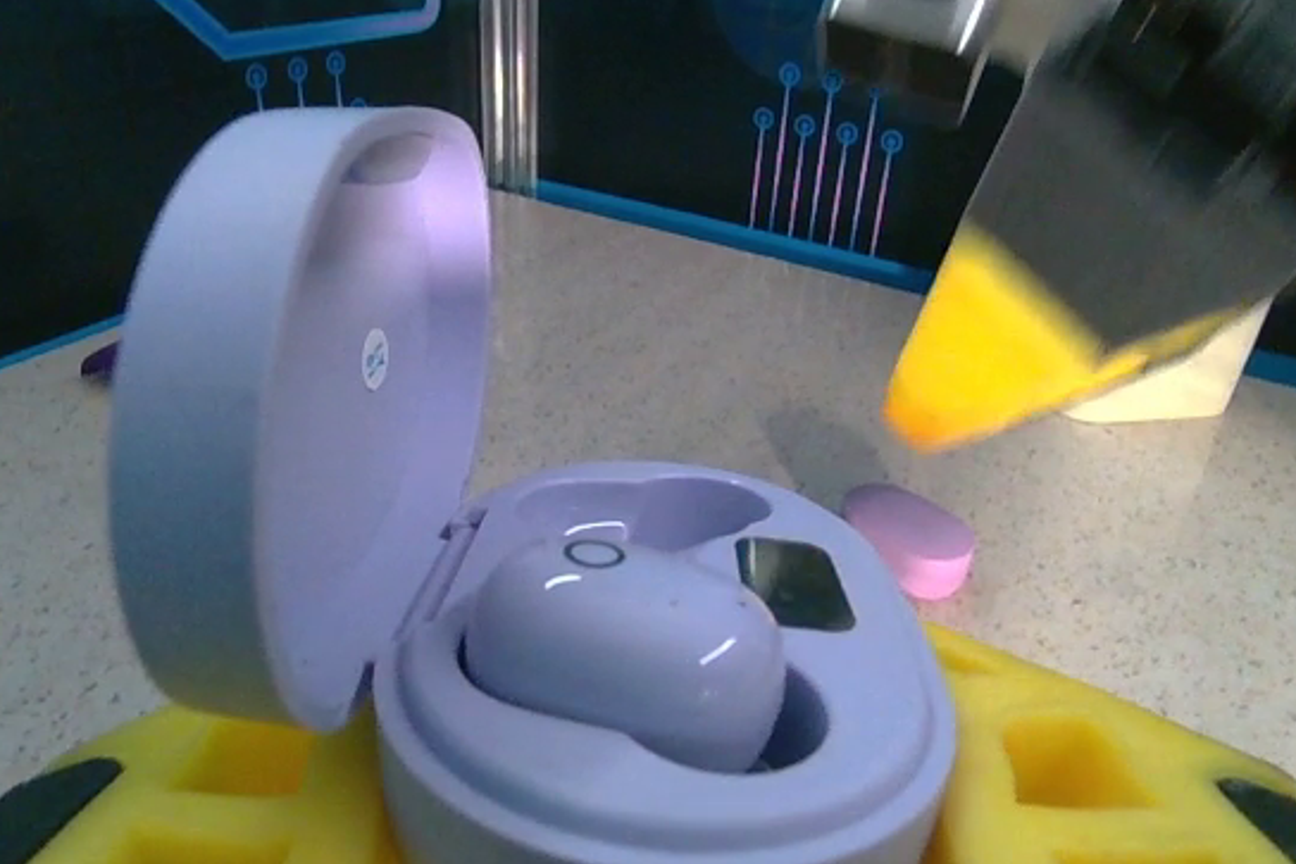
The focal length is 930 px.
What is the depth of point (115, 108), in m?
0.58
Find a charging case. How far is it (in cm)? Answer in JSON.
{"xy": [303, 548], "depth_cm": 6.2}
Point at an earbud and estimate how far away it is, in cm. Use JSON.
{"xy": [594, 631], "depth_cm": 5.6}
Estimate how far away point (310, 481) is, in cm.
6.5
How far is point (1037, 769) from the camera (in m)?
0.07
